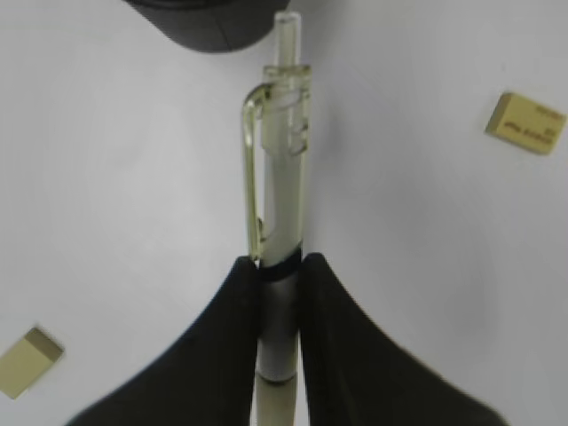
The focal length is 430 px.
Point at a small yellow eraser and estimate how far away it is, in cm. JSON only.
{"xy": [521, 122], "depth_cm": 22.5}
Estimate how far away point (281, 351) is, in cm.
11.8
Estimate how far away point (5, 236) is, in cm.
22.3
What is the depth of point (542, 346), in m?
0.258
